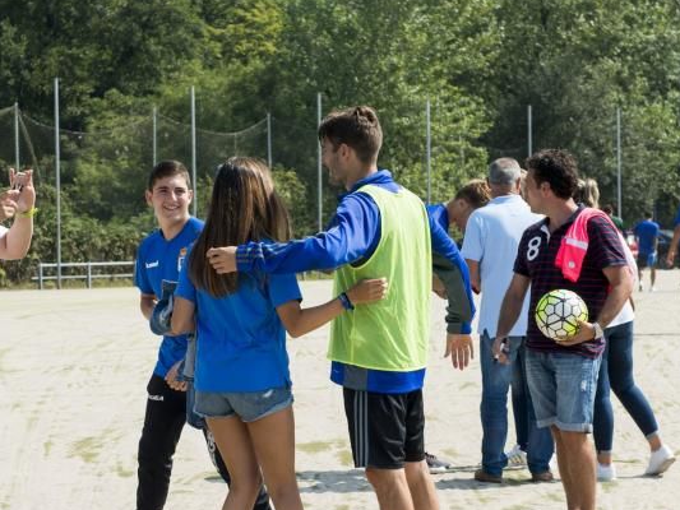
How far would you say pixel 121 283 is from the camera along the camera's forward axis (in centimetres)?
3418

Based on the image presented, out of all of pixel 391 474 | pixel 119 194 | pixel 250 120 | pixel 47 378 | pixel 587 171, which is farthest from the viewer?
pixel 587 171

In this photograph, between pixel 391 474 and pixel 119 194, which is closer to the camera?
pixel 391 474

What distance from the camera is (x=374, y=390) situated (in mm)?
5568

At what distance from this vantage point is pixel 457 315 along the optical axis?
6696mm

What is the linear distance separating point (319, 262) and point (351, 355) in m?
0.52

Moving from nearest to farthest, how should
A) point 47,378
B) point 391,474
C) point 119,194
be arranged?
point 391,474 < point 47,378 < point 119,194

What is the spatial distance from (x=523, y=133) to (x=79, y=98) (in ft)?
49.0

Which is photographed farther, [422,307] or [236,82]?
[236,82]

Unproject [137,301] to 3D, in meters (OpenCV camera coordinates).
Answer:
(-3.70, 0.85, 27.37)

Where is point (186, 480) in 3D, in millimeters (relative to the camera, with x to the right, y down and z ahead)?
(-896, 1319, 8798)

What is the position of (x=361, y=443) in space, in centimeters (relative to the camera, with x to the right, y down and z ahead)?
(8, 70, 559)

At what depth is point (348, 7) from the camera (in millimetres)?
44594

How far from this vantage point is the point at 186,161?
35.7m

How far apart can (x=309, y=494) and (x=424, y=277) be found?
291 cm

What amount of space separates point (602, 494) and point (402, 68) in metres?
36.5

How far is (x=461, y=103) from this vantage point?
1887 inches

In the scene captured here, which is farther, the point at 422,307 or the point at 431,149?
the point at 431,149

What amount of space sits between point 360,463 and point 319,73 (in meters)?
38.5

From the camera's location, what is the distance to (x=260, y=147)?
121 ft

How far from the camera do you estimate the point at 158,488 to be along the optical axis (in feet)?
21.8

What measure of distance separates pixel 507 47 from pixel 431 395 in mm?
42542

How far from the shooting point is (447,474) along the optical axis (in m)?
8.90
